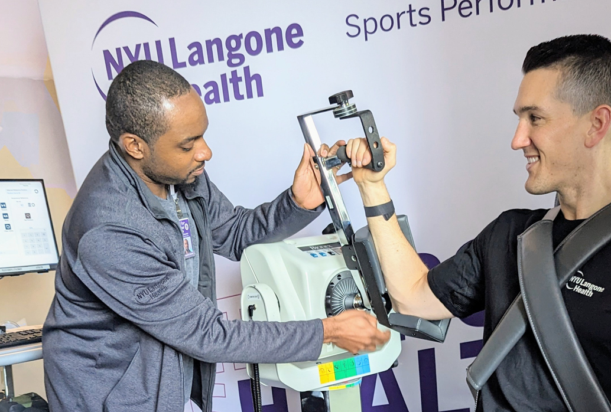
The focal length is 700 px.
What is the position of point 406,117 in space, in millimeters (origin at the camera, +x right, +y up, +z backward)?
(345, 301, -2403)

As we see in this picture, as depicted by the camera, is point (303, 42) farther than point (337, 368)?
Yes

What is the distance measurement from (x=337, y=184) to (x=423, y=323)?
432mm

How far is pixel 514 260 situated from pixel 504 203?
0.79m

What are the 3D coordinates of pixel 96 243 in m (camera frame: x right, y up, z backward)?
(-0.48, -0.09, -1.66)

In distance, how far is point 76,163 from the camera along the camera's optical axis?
9.35 ft

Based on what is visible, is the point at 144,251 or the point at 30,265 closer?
the point at 144,251

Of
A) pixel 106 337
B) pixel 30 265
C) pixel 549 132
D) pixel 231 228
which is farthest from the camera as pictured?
pixel 30 265

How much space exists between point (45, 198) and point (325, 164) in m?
1.32

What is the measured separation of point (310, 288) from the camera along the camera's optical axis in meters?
1.80

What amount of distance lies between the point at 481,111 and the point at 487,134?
0.08 metres

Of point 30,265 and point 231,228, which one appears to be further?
point 30,265

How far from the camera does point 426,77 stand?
2.37 metres

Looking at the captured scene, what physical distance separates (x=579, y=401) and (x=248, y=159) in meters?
1.59

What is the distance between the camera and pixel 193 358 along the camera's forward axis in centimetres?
188

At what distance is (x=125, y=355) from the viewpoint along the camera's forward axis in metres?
1.77

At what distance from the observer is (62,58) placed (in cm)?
283

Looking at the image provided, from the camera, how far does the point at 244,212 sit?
2.18 meters

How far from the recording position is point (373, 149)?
1.67 meters

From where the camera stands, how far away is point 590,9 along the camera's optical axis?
2.17 m

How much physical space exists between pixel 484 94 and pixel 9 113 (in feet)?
7.57

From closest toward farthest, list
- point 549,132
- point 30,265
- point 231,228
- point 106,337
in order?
point 549,132 → point 106,337 → point 231,228 → point 30,265

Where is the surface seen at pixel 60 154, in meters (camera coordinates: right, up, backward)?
(-1.20, 0.25, -3.58)
